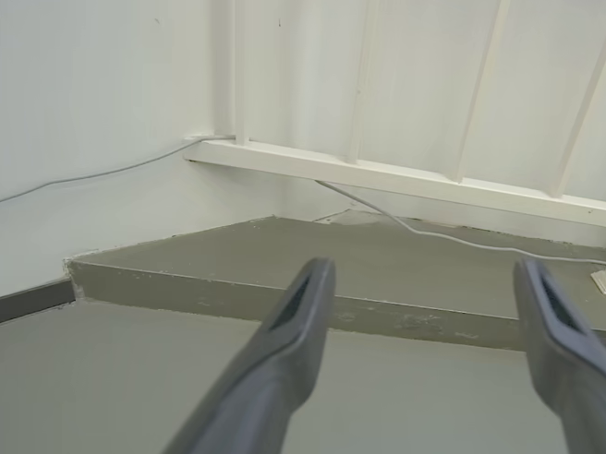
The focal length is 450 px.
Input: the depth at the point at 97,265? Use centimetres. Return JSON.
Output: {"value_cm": 76.4}
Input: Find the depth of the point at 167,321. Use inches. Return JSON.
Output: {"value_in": 30.1}
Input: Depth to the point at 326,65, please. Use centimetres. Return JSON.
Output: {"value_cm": 85.0}
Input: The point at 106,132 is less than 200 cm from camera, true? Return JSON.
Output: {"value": true}
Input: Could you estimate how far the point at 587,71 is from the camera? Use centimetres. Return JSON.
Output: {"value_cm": 80.3}
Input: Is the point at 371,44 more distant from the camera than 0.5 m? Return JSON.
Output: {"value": true}
